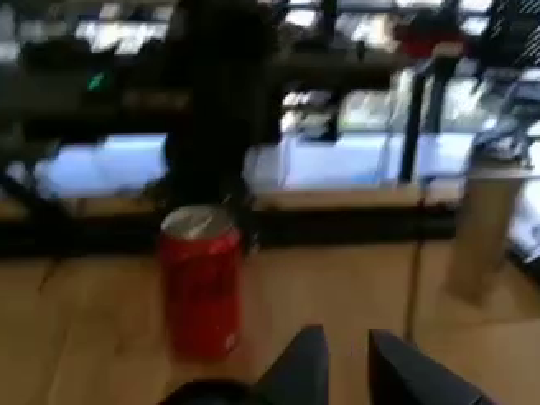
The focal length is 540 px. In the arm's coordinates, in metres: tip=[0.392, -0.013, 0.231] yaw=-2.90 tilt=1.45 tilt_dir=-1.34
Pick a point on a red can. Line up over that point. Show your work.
Red can: at (201, 256)
Going straight down, the gripper lands: below the image
Gap right in the image ≈ -0.086 m
Gap up in the image ≈ 0.280 m
Image right, in the arm's axes = (cos(yaw), sin(yaw)) = (cos(-2.90), sin(-2.90)) = (-0.971, -0.239)
Image up, in the arm's axes = (-sin(yaw), cos(yaw)) = (0.239, -0.971)
Move = gap right × image right + gap up × image up = -0.086 × (-0.971, -0.239) + 0.280 × (0.239, -0.971) = (0.150, -0.251) m
Target = tip + move = (0.392, -0.013) + (0.150, -0.251) = (0.542, -0.264) m
Length of the move = √(0.150² + (-0.251)²) = 0.292 m
Lined up already (within 0.02 m)? 0.292 ≥ 0.02, so no
